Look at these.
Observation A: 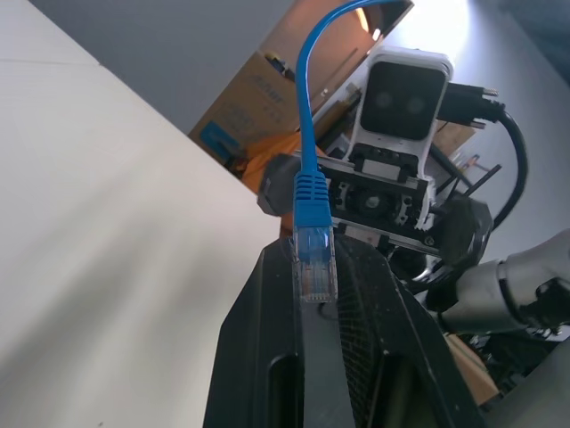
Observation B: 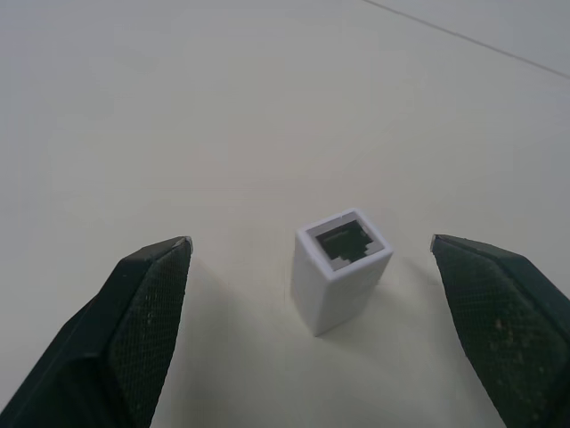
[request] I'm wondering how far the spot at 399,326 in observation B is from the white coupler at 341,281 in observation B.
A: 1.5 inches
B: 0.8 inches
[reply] A: 1.5 inches
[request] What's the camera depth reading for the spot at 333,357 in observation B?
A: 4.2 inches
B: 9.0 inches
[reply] A: 4.2 inches
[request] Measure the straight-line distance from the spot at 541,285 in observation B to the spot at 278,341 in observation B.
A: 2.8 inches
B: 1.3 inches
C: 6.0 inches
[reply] A: 2.8 inches
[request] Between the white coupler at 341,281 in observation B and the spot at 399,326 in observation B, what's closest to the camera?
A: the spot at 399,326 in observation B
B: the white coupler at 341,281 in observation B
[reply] B: the white coupler at 341,281 in observation B
